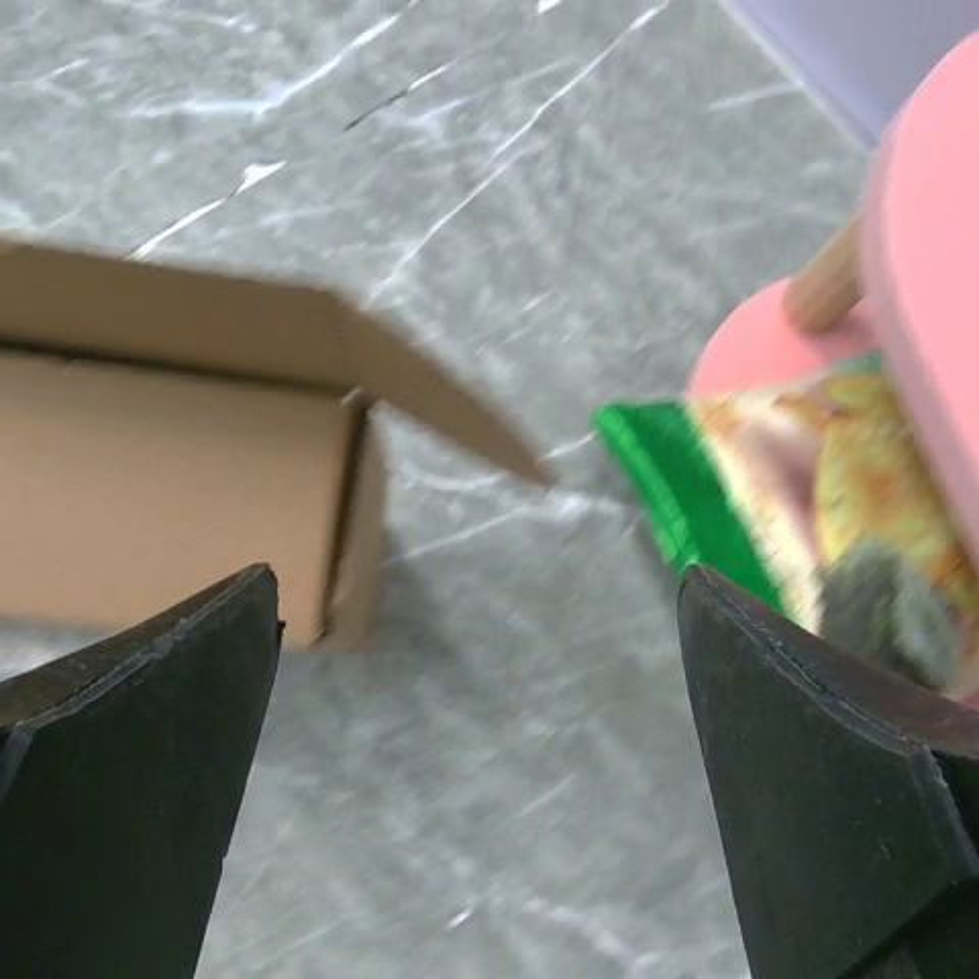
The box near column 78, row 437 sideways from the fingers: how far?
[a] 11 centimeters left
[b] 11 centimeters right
[a] 11 centimeters left
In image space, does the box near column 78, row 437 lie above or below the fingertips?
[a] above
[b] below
[a] above
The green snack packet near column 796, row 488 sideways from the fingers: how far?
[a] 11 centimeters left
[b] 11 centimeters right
[b] 11 centimeters right
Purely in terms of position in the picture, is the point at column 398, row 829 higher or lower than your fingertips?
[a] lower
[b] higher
[a] lower
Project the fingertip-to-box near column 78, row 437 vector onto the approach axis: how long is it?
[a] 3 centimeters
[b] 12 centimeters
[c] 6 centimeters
[c] 6 centimeters
